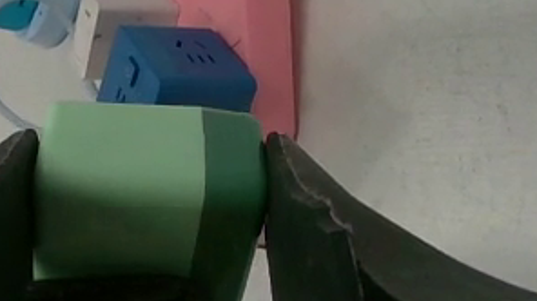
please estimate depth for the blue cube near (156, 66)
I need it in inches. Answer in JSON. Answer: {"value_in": 13.8}
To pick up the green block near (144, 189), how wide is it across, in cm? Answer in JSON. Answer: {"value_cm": 4.4}
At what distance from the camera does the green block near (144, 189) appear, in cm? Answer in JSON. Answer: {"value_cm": 13.3}
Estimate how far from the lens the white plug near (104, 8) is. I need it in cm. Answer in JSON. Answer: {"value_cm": 42.4}
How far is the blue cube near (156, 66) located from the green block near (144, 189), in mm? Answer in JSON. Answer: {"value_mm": 220}
